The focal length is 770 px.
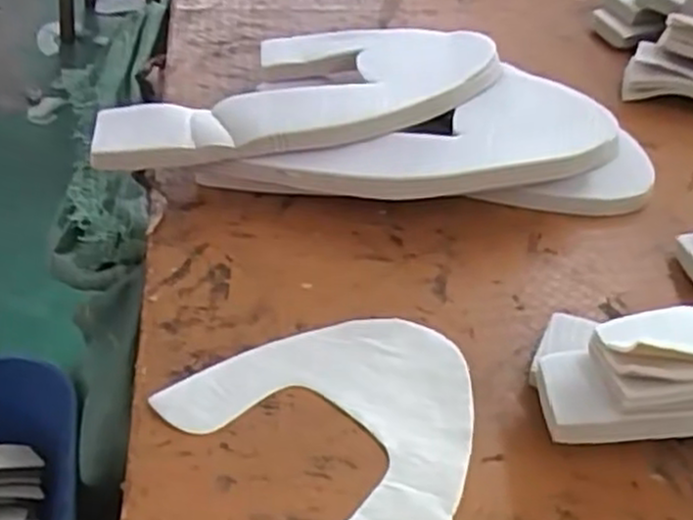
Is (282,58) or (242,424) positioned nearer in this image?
(242,424)

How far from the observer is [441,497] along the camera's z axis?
16.70 inches

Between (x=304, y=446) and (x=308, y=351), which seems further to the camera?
(x=308, y=351)

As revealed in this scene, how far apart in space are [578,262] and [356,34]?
0.30 metres

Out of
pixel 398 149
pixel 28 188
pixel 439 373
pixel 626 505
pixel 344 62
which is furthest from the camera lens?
pixel 28 188

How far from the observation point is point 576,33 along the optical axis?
0.85m

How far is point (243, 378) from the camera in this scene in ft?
1.57

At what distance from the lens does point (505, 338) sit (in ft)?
1.70

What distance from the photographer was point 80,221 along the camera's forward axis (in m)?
0.68

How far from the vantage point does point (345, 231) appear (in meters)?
0.59

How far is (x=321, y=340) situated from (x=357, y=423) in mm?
70

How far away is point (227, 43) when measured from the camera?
0.79 metres

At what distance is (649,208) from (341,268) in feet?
0.85

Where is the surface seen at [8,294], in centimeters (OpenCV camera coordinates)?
(-64.1, 6.6, 144.4)

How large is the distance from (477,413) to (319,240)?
0.621 feet

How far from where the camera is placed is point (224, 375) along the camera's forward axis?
480 mm

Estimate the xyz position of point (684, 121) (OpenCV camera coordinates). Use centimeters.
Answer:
(31.1, -12.6, 72.1)

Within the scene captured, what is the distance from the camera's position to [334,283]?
550 mm

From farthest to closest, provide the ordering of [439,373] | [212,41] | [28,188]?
[28,188], [212,41], [439,373]

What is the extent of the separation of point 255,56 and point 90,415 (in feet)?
1.95

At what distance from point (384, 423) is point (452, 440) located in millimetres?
42

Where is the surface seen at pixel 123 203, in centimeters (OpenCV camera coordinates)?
(-19.9, -5.0, 68.5)

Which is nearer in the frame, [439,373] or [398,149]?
[439,373]
